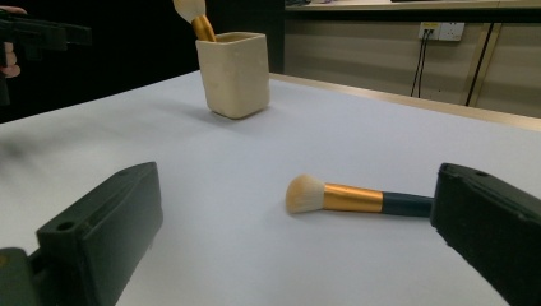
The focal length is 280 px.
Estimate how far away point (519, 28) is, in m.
1.080
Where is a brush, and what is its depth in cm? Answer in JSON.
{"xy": [313, 194], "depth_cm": 22.1}
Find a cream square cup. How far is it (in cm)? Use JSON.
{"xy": [234, 58], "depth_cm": 35.8}
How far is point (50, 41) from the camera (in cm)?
29.3
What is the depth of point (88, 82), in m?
0.771
